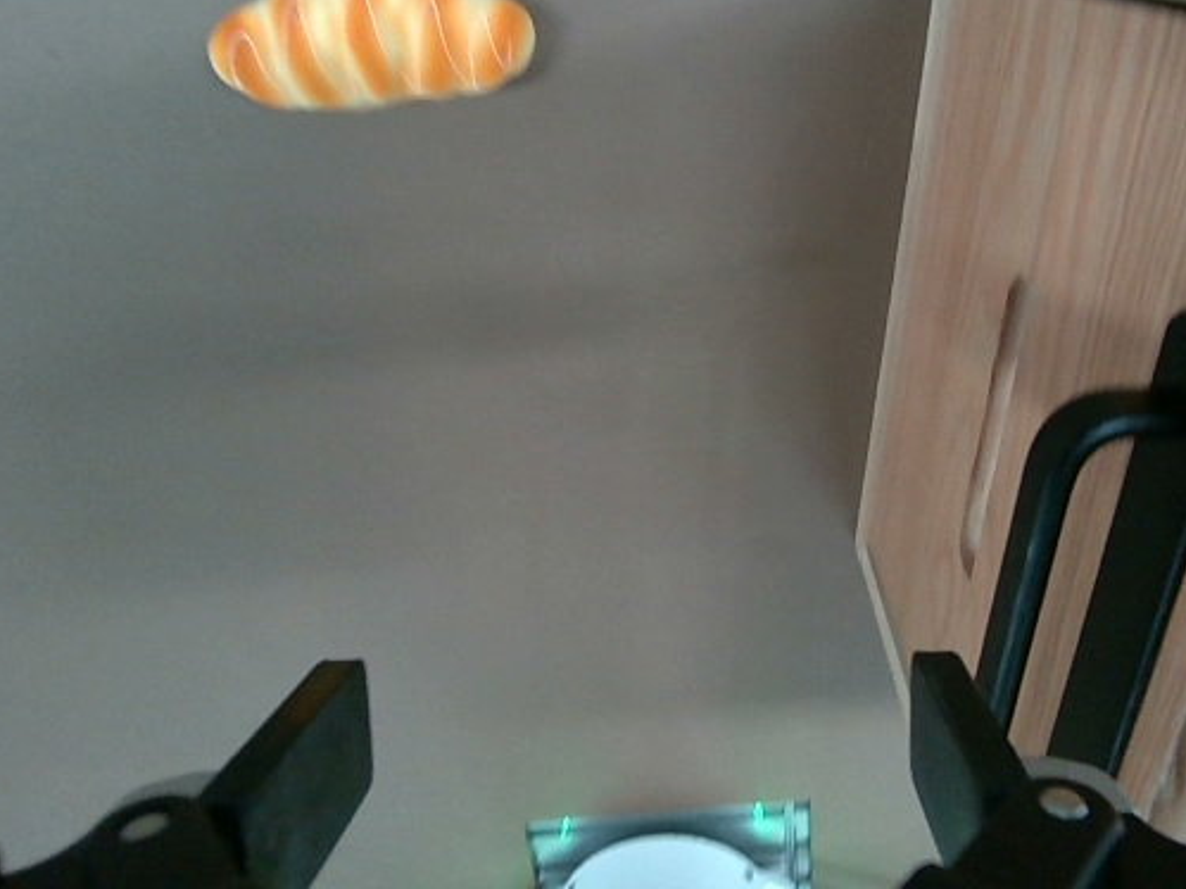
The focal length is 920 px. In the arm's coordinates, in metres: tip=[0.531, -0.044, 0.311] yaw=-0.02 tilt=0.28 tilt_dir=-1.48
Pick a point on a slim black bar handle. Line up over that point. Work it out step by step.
Slim black bar handle: pixel (1118, 545)
Spot straight below the gripper: (651, 164)
Error right in the picture ≈ 0.120 m
Error up in the picture ≈ -0.034 m
Picture right, in the arm's axes = (cos(yaw), sin(yaw)) = (cos(-0.02), sin(-0.02)) = (1.000, -0.020)
Picture up, in the arm's axes = (-sin(yaw), cos(yaw)) = (0.020, 1.000)
Move = error right * picture right + error up * picture up = 0.120 * (1.000, -0.020) + (-0.034) * (0.020, 1.000) = (0.119, -0.036) m
Goal = tip + move = (0.531, -0.044) + (0.119, -0.036) = (0.650, -0.080) m
Distance to move = sqrt(0.119^2 + (-0.036)^2) = 0.124 m
Lined up already (within 0.02 m)? 0.124 >= 0.02, so no
